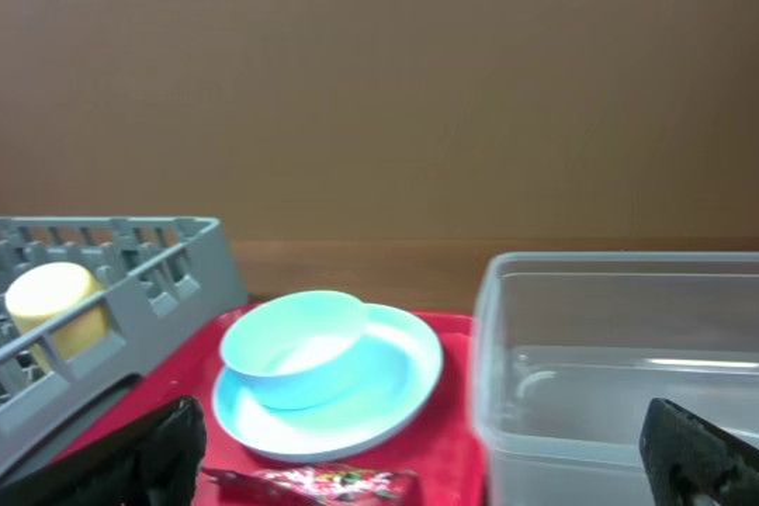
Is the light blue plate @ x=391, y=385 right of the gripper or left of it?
Looks like left.
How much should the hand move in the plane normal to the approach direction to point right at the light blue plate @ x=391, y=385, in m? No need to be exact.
It's 0.03 meters left and 0.18 meters down in the gripper's frame.
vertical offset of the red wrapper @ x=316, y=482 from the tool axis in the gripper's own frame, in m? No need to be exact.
In the gripper's frame, the vertical correction needed to align with the red wrapper @ x=316, y=482 is 0.18 meters down.
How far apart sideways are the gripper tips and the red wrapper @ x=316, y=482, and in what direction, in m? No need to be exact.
0.07 meters left, approximately.
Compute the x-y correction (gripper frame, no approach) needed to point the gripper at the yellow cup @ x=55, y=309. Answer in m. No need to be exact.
The in-plane displacement from the gripper axis to the yellow cup @ x=55, y=309 amounts to 0.31 meters left and 0.13 meters down.
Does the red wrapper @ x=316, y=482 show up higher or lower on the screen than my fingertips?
The red wrapper @ x=316, y=482 is lower in the photo.
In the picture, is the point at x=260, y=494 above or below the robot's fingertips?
The point at x=260, y=494 appears below the robot's fingertips in the picture.
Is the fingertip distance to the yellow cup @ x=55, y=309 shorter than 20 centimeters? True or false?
False.
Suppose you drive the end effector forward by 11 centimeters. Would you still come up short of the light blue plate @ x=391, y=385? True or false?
True.
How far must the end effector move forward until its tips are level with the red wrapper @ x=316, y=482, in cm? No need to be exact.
Still 13 centimeters.
